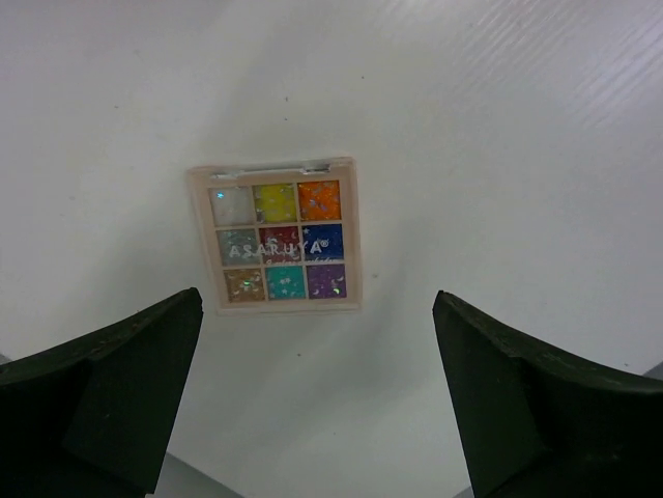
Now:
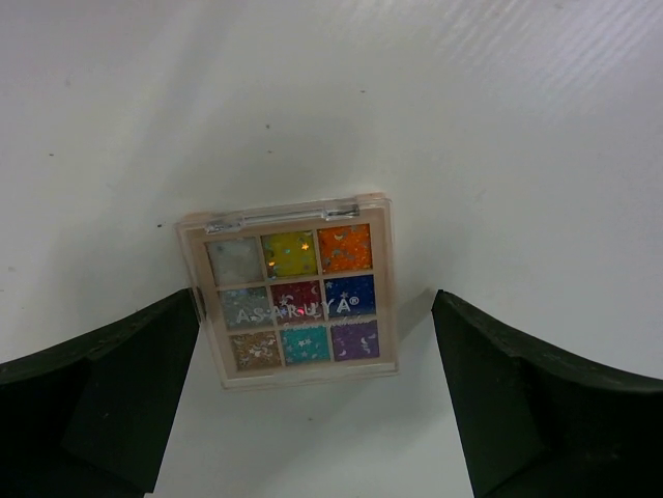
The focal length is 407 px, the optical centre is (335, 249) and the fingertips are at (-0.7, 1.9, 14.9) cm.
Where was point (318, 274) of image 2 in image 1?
[297, 221]
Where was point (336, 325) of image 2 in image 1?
[309, 265]
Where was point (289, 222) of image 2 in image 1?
[275, 175]
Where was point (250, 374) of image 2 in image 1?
[239, 305]
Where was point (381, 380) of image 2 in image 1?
[348, 317]
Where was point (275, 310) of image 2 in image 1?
[260, 248]
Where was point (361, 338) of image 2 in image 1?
[331, 280]
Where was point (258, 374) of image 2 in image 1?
[246, 306]
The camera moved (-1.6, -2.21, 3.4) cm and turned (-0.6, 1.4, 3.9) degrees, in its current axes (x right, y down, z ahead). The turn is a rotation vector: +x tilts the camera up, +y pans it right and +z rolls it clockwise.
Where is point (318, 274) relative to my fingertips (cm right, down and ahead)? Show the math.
Match in image 1: (297, 221)
Lens distortion: small
With the camera's turn undone = (297, 221) rotated by (0.6, -1.4, -3.9) degrees = (285, 220)
Parallax in y = 220 - 274 = -54 px
Pixels from centre = 220 - 249 = -29 px
Depth = (focal length × move down - pixels from centre × move ahead) / parallax = (407 × (-2.21) - (-29) × 3.4) / (-54) = (-899.47 - (-98.6)) / (-54) = -800.87 / (-54) = 14.8 cm
Right of the camera = (x - centre x) × depth / focal length = (318 - 335) × 14.8 / 407 = -0.6 cm
Down from the camera = (y - centre y) × depth / focal length = (274 - 249) × 14.8 / 407 = 0.9 cm
From the fingertips = (right, down, depth) - fingertips = (-0.6, 0.9, 14.8) - (-0.7, 1.9, 14.9) = (0.1, -1.0, -0.1) cm
Between the fingers? maybe
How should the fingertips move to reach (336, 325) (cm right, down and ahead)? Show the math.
Match in image 1: (309, 265)
Lens distortion: small
With the camera's turn undone = (309, 265) rotated by (0.6, -1.4, -3.9) degrees = (300, 263)
Parallax in y = 263 - 325 = -62 px
Pixels from centre = 263 - 249 = 14 px
Depth = (focal length × move down - pixels from centre × move ahead) / parallax = (407 × (-2.21) - 14 × 3.4) / (-62) = (-899.47 - 47.6) / (-62) = -947.07 / (-62) = 15.3 cm
Right of the camera = (x - centre x) × depth / focal length = (336 - 335) × 15.3 / 407 = 0.0 cm
Down from the camera = (y - centre y) × depth / focal length = (325 - 249) × 15.3 / 407 = 2.9 cm
From the fingertips = (right, down, depth) - fingertips = (0.0, 2.9, 15.3) - (-0.7, 1.9, 14.9) = (0.7, 1.0, 0.4) cm
Between the fingers? yes
